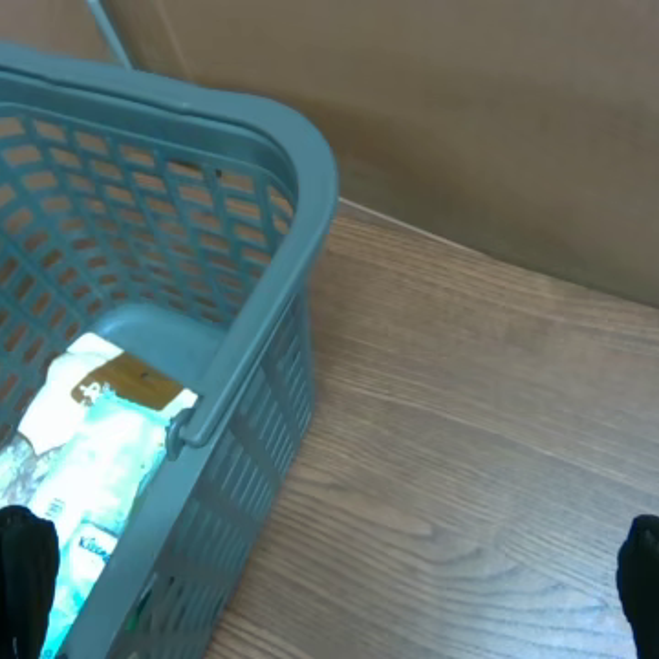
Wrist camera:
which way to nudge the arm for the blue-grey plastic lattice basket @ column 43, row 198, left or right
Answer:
left
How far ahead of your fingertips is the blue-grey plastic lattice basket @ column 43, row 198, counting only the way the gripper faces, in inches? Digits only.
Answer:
14.2
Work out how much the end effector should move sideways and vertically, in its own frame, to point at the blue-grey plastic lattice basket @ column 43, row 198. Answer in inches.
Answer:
left: 8.3, down: 1.3
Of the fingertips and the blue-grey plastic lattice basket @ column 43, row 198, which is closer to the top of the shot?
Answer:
the blue-grey plastic lattice basket @ column 43, row 198
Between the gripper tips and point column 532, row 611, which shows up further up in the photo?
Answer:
the gripper tips
